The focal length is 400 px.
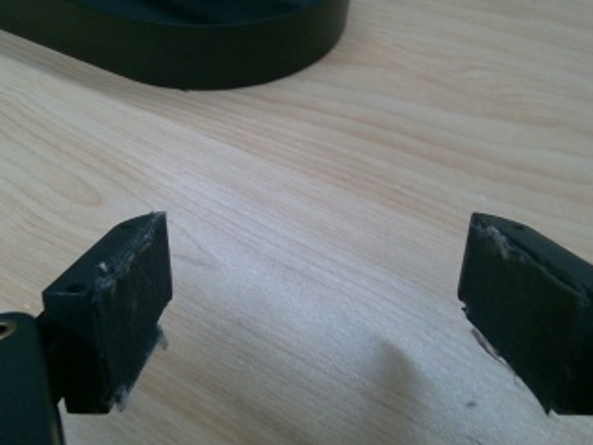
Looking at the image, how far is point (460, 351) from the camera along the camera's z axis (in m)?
0.120

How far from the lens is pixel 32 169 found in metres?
0.147

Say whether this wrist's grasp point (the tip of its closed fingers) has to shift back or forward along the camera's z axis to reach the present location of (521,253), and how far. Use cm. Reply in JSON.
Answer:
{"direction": "back", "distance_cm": 3.6}

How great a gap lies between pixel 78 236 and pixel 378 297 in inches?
3.99

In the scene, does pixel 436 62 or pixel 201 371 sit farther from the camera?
pixel 436 62

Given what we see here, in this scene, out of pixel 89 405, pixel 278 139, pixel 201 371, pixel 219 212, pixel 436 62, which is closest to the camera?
pixel 89 405

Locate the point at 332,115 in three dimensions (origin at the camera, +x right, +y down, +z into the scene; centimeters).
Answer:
(1.6, -4.6, 17.6)

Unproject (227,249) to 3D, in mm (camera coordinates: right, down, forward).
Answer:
(-23, 9, 134)

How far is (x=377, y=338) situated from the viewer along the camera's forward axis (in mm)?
121

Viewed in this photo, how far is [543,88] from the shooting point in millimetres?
199

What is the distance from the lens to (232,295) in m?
0.125

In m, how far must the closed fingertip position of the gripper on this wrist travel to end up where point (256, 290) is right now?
0.027

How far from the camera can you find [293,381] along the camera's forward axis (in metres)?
0.111

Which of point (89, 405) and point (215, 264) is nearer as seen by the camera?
point (89, 405)

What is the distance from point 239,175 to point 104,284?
93 mm

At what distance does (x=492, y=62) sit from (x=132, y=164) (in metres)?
0.183

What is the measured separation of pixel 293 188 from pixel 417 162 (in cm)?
5.3

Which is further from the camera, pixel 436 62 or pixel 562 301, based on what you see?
pixel 436 62

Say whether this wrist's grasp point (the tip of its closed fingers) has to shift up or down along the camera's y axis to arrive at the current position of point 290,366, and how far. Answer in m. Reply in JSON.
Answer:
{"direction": "down", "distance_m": 0.034}

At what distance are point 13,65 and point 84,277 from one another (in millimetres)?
170

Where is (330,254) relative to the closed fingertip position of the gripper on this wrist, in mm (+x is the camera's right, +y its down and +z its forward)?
(6, 4, 23)

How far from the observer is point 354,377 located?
0.372ft

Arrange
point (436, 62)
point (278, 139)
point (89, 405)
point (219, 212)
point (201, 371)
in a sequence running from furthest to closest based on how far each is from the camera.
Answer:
point (436, 62) → point (278, 139) → point (219, 212) → point (201, 371) → point (89, 405)

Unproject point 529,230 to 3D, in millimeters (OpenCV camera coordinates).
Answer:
(48, 2, 85)

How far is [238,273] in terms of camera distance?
0.424 feet

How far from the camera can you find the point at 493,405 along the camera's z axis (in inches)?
4.42
